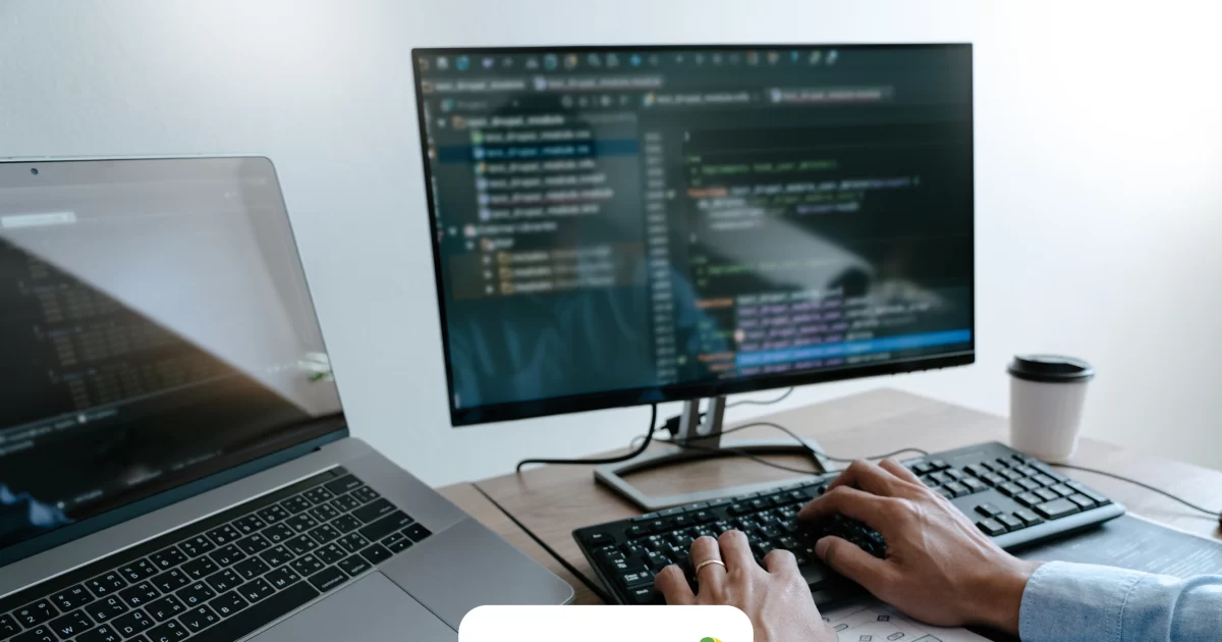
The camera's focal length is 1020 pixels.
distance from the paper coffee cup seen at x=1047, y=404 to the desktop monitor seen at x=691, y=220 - 37.2 centimeters
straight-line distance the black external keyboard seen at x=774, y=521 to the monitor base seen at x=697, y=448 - 20.2 centimeters
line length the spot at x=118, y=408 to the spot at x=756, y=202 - 52.3 centimeters
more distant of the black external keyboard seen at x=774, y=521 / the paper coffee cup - the paper coffee cup
